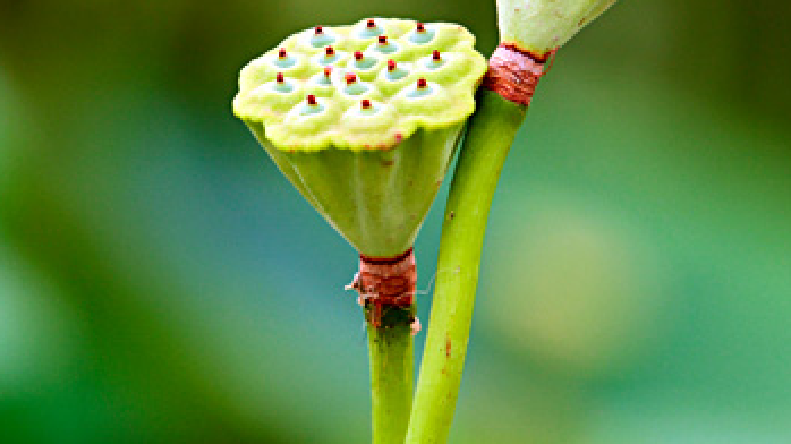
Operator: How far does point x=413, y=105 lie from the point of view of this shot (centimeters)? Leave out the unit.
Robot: 64.5
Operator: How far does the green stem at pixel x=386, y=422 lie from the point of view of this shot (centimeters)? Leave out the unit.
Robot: 67.2
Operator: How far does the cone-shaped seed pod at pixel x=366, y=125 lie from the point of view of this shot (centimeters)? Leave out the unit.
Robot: 63.5
